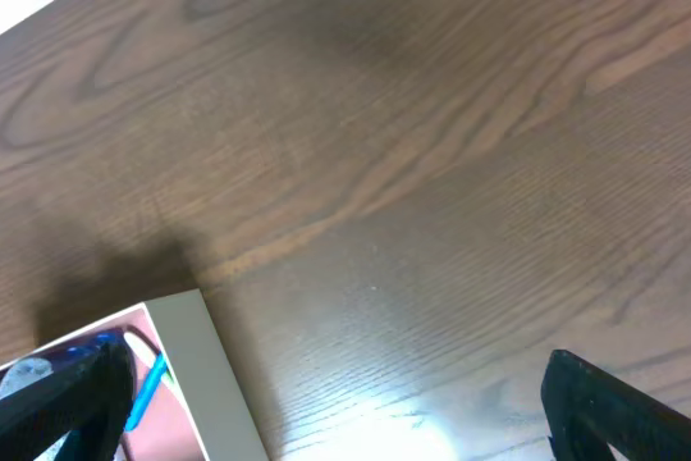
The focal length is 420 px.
Q: Please give the horizontal and the vertical move that line up the jaws with the slim blue stick.
A: Shift it 0.183 m to the left and 0.243 m down.
Q: Please give the horizontal and the vertical move that line up the jaws with the box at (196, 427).
A: Shift it 0.104 m to the left and 0.188 m down.
Q: I need the approach-axis distance from the fingertips to the slim blue stick.
A: 0.208 m or so.
Q: What's the distance to the box from the camera position?
A: Maybe 0.304 m.
